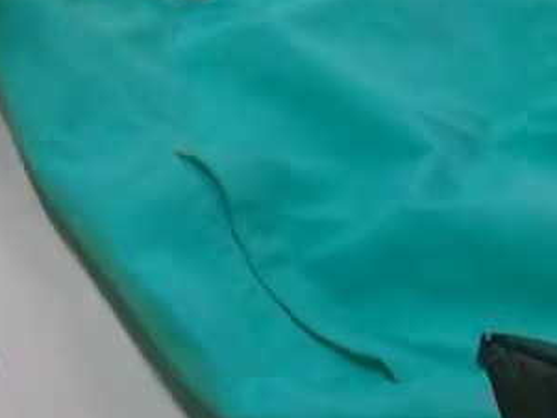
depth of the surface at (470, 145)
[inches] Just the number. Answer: 11.2
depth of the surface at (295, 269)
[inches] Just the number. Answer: 8.7
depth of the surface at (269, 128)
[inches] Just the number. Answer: 10.5
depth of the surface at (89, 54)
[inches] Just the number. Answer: 10.7
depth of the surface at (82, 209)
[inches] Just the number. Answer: 8.5
